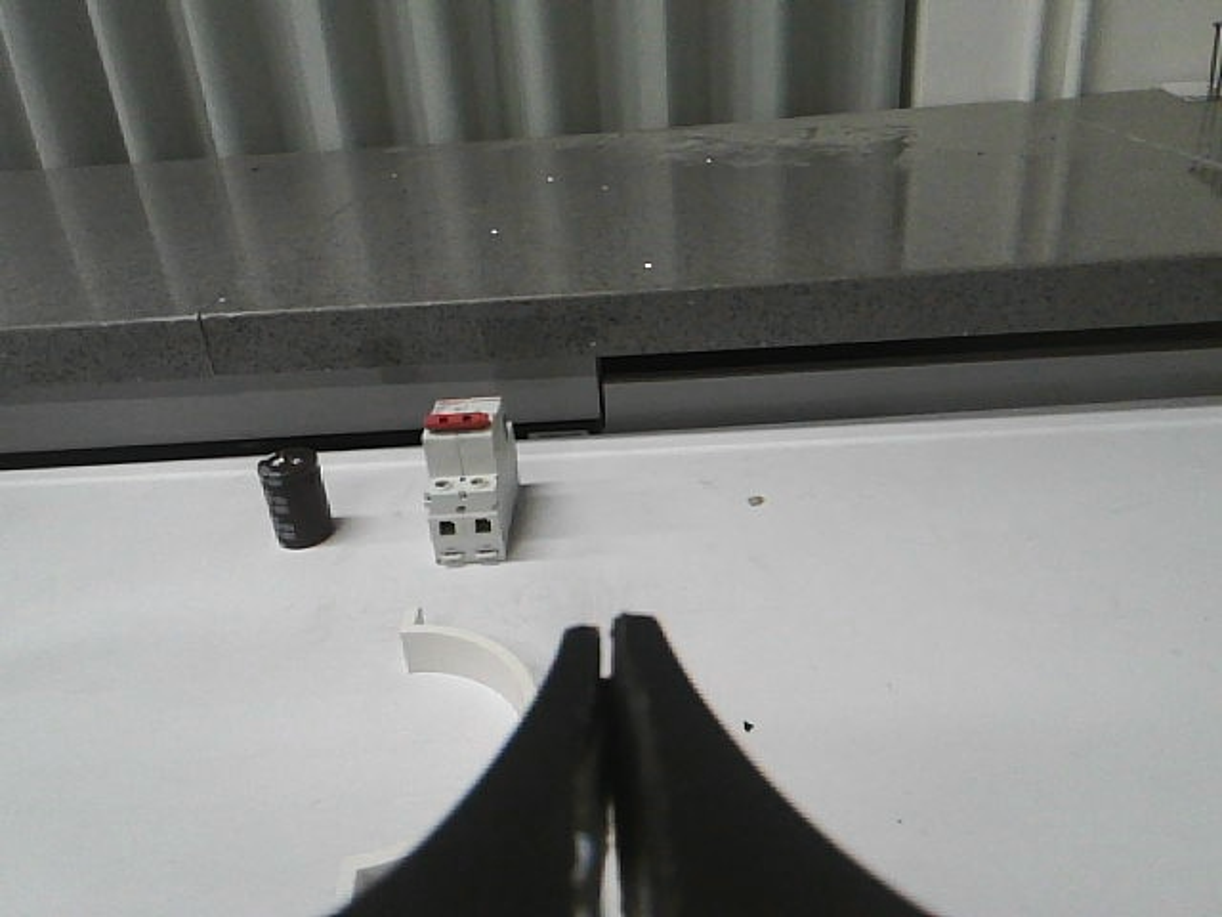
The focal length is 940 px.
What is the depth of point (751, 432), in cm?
58.1
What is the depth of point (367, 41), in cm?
101.0
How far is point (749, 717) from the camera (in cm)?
36.5
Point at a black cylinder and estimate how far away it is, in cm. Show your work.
Pixel: (291, 476)
Edge pixels: (283, 449), (310, 545)
Size in the image = sqrt((310 - 283)**2 + (545 - 449)**2) = 100 px
Physical size ~ 5.3 cm
Distance = focal length * physical size / size in the image = 940 * 5.3 / 100 = 49.8 cm
